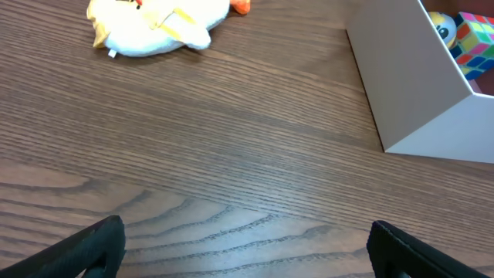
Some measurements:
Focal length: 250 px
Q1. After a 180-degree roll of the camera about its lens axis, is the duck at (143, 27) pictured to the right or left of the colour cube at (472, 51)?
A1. right

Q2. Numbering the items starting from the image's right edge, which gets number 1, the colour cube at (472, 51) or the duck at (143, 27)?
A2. the colour cube

